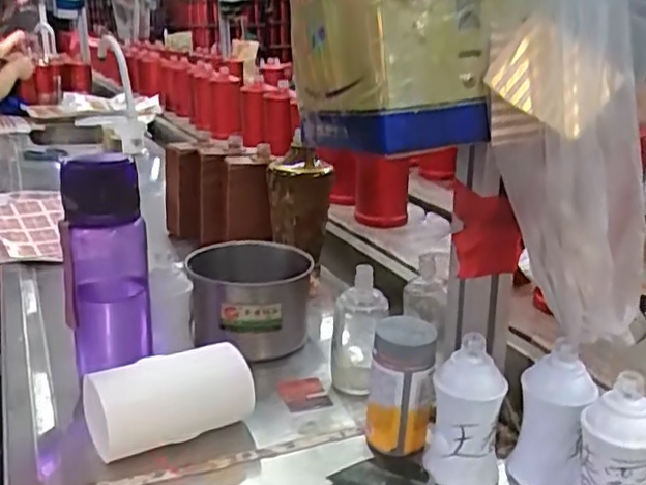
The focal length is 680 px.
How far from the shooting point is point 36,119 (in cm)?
211.3

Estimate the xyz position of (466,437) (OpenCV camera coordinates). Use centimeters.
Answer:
(10.9, 14.9, 51.7)

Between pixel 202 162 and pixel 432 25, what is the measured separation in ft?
2.09

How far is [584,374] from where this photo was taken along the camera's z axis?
1.660 feet

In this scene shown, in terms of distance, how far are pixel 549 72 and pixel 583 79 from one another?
25 mm

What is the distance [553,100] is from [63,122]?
1.89 meters

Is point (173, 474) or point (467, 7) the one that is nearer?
point (467, 7)

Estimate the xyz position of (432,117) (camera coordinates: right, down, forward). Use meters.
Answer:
(0.071, -0.081, 0.442)

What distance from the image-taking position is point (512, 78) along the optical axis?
454 mm

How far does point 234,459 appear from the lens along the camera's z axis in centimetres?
55.7

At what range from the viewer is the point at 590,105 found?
1.453 feet

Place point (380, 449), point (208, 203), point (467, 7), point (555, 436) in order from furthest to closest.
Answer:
1. point (208, 203)
2. point (380, 449)
3. point (555, 436)
4. point (467, 7)

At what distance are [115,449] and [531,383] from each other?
0.33 m

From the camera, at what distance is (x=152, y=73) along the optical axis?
2421 millimetres

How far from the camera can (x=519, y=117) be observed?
46.0 cm

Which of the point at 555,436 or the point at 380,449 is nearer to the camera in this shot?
the point at 555,436

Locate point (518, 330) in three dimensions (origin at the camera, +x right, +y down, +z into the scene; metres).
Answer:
(0.206, 0.093, 0.716)

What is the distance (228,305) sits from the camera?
0.69 meters

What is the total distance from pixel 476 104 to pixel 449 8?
6.4 centimetres

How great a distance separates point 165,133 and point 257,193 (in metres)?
1.24

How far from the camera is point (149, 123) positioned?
2154 mm

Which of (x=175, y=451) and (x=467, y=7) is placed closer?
(x=467, y=7)

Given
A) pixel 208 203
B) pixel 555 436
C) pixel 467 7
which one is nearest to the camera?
pixel 467 7
